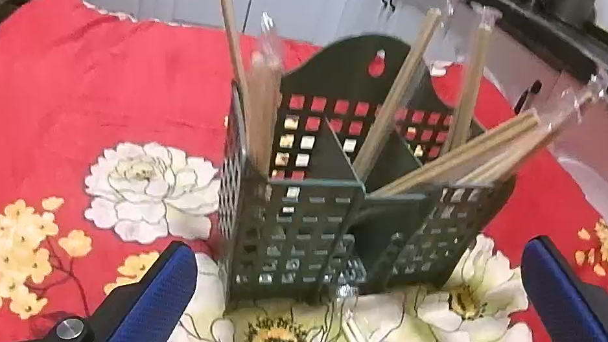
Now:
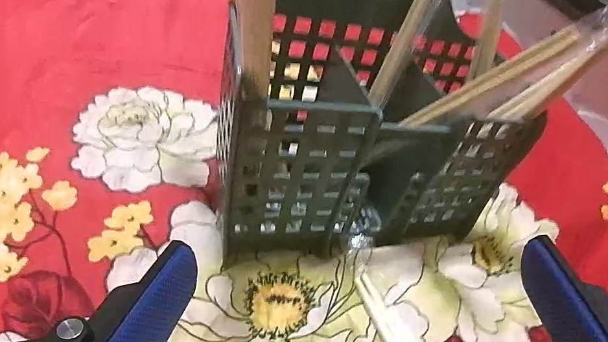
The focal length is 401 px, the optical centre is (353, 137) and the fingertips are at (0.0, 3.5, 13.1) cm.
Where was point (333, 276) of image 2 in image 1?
[322, 321]
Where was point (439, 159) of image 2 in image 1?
[417, 221]
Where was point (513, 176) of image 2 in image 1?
[489, 228]
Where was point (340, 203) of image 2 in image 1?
[329, 258]
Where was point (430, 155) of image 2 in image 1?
[408, 218]
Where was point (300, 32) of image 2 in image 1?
[294, 107]
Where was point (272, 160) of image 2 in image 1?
[270, 224]
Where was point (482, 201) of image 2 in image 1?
[459, 253]
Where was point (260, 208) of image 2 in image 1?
[259, 263]
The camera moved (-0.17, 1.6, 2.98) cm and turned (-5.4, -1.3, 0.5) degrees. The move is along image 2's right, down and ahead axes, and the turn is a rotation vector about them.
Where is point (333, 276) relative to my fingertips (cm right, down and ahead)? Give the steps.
In image 1: (322, 321)
Lens distortion: too large to triangulate
Depth: about 21.6 cm
Right of the camera: about -1.2 cm
Down from the camera: about 7.8 cm
From the fingertips = (right, down, depth) - fingertips = (-1.2, 7.8, 21.6) - (0.0, 3.5, 13.1) = (-1.2, 4.3, 8.5) cm
Between the fingers? no
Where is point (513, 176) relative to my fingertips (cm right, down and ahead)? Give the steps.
In image 1: (489, 228)
Lens distortion: too large to triangulate
Depth: about 34.1 cm
Right of the camera: about 14.5 cm
Down from the camera: about 3.5 cm
From the fingertips = (right, down, depth) - fingertips = (14.5, 3.5, 34.1) - (0.0, 3.5, 13.1) = (14.5, 0.0, 21.0) cm
Between the fingers? no
